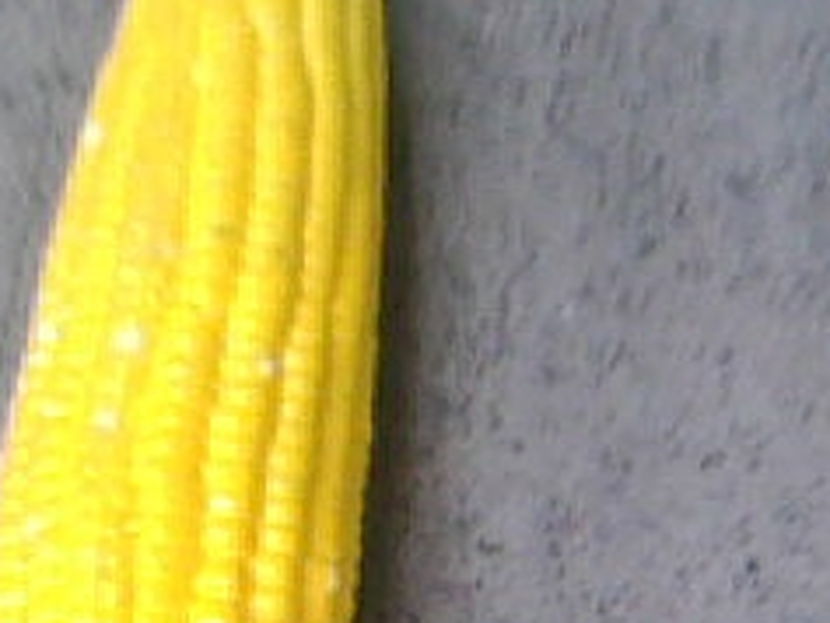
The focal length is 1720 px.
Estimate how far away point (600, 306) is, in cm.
28.3
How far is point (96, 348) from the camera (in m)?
0.234
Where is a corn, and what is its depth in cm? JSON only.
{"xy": [169, 572], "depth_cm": 22.0}
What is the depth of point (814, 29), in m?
0.302
